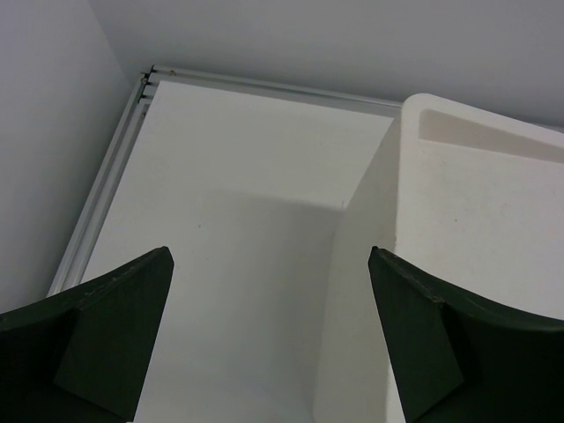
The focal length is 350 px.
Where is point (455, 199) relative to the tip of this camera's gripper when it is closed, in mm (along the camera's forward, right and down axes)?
(117, 138, -28)

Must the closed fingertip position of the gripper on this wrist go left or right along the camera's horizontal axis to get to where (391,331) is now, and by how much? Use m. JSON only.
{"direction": "right", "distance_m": 0.044}

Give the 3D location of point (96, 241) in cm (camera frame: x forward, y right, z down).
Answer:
(49.2, -27.1, 4.2)

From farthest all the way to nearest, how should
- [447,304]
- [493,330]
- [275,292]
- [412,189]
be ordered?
[275,292], [412,189], [447,304], [493,330]

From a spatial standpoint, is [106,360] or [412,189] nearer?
[106,360]

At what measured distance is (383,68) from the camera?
57.8 centimetres

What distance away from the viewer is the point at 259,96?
604 mm

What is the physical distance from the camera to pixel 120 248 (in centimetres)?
48.6

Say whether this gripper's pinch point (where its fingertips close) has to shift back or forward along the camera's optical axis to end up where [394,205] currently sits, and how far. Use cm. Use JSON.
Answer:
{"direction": "forward", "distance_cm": 7.8}

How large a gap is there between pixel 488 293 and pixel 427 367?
182 mm

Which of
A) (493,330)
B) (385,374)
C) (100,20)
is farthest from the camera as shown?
(100,20)

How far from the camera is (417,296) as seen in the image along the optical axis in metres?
0.096

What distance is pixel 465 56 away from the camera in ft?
1.748

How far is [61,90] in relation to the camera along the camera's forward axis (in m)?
0.521

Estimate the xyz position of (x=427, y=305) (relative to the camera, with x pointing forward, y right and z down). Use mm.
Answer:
(89, 37, 24)

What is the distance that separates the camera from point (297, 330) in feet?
1.487

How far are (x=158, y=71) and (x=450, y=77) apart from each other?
52.0cm

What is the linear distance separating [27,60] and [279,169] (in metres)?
0.372

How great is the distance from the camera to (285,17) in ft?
1.713

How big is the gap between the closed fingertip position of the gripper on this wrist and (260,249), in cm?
34.8

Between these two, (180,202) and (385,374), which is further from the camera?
(180,202)

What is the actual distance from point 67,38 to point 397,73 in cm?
52.5

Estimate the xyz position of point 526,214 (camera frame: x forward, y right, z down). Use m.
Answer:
(0.265, 0.187, 0.002)

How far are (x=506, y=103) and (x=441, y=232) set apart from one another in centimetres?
48.6

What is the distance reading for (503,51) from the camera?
515 millimetres

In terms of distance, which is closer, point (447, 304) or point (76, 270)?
point (447, 304)

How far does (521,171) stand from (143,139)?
516 millimetres
